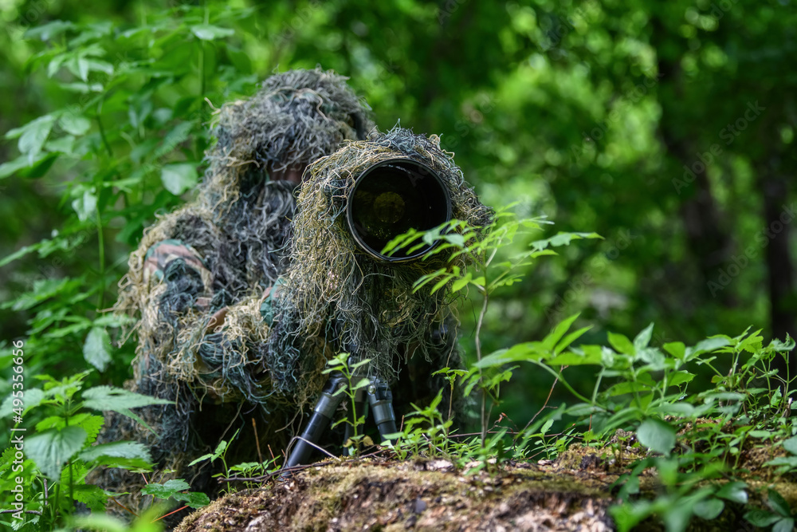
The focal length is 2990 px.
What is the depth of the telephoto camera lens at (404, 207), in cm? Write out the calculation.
Endpoints: (346, 209), (451, 209)
True size ≈ 17.8 cm
Size in the image = 451 - 346 = 105 px
Distance = focal length · true size / size in the image = 2990 · 17.8 / 105 = 506.9 cm
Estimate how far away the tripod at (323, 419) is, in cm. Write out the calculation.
Endpoints: (284, 466), (396, 427)
True size ≈ 20.7 cm
Size in the image = √((396 - 284)² + (466 - 427)²) = 119 px
Distance = focal length · true size / size in the image = 2990 · 20.7 / 119 = 520.1 cm
